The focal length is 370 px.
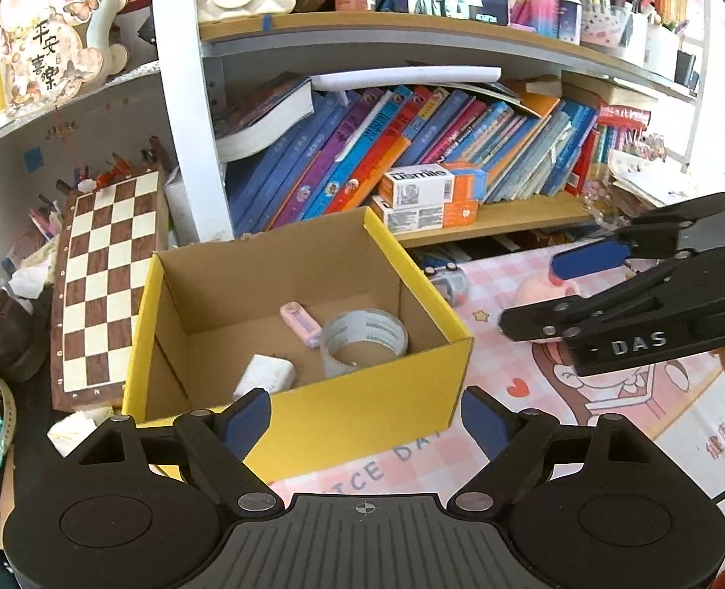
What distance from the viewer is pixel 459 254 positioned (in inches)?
22.32

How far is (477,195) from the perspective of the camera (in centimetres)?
49.9

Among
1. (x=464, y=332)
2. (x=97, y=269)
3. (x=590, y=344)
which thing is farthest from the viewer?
(x=97, y=269)

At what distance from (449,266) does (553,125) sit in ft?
1.149

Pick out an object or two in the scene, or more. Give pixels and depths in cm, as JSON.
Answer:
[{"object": "white charger block", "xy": [263, 377], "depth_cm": 32.9}, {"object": "pink eraser-like case", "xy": [300, 323], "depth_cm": 40.5}, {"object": "grey tape roll", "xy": [363, 335], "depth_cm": 39.4}, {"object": "chessboard", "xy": [107, 283], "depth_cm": 33.2}, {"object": "yellow cardboard box", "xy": [375, 407], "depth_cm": 24.9}, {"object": "pink round toy", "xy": [540, 290], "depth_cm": 36.1}]

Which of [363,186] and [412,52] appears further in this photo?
[412,52]

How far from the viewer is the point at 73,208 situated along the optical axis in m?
0.362

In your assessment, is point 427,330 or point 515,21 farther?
point 515,21

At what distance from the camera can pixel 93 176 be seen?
0.522 metres

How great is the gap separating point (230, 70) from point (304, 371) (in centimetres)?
50.2

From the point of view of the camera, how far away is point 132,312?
324 mm

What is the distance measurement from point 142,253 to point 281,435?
0.849ft

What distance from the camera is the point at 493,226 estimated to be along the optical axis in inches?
20.71

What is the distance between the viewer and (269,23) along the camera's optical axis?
0.276 metres

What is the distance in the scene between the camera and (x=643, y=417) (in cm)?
29.5

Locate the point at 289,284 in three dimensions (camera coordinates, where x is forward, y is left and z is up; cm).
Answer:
(42.0, 8.4, 1.1)

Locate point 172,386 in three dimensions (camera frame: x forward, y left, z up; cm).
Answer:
(30.2, 17.5, -8.3)

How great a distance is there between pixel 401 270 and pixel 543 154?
1.363 feet
